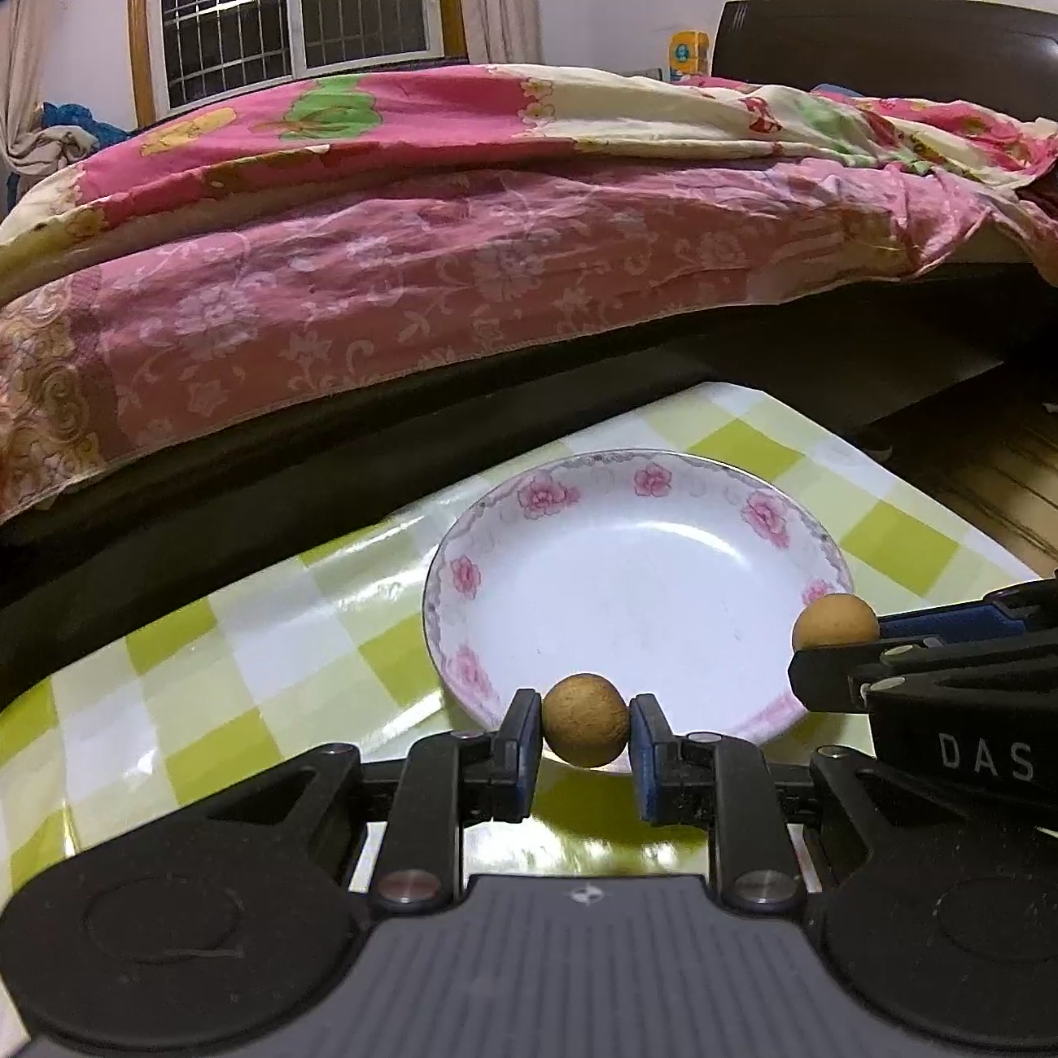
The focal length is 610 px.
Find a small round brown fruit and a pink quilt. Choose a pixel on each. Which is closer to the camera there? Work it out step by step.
Small round brown fruit: pixel (583, 710), depth ≈ 13.6 cm
Pink quilt: pixel (285, 244), depth ≈ 25.4 cm
Depths: 13.6 < 25.4
Closer to the camera: small round brown fruit
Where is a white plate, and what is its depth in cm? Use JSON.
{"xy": [664, 574], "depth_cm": 28.4}
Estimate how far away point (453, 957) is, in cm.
4.9
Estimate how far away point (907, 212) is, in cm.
45.0
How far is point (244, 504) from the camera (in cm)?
28.1
